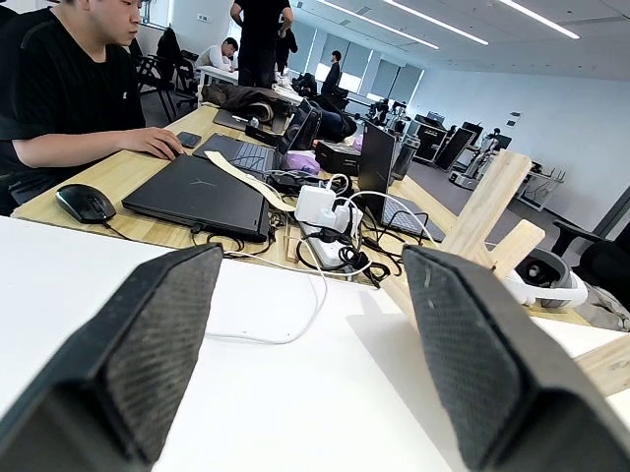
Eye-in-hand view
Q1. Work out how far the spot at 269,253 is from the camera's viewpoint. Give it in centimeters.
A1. 56.1 centimeters

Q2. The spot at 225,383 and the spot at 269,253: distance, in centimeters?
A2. 27.7 centimeters

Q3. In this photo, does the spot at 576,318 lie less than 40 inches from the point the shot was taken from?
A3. Yes

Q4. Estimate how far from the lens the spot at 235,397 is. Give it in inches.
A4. 12.1 inches

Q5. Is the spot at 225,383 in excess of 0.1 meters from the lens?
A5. Yes

